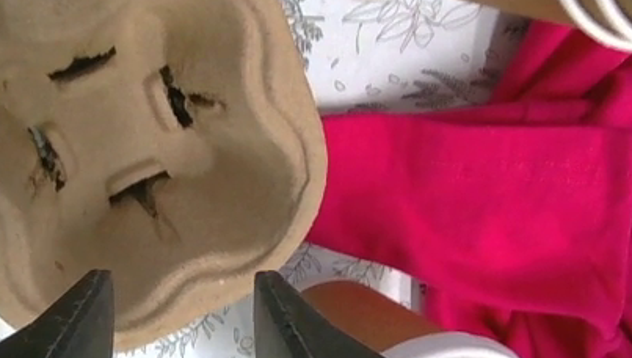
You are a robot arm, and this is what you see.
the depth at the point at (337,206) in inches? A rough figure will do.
11

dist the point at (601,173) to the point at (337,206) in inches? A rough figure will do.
4

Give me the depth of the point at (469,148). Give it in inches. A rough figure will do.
11

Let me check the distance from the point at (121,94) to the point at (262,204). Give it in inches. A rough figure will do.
2

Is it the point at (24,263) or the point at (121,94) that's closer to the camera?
point at (24,263)

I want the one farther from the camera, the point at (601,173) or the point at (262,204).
point at (601,173)

